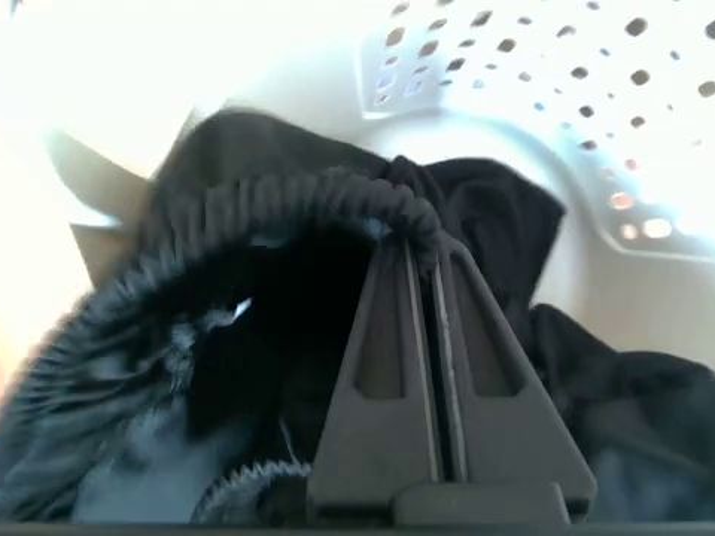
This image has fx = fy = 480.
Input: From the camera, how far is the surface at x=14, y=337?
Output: about 49.3 cm
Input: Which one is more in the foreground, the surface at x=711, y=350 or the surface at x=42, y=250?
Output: the surface at x=711, y=350
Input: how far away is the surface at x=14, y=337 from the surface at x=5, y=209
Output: about 12.7 cm
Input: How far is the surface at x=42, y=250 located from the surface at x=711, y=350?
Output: about 60.1 cm
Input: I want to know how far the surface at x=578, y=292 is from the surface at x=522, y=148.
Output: about 14.9 cm
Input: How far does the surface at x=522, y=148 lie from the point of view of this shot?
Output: about 45.4 cm
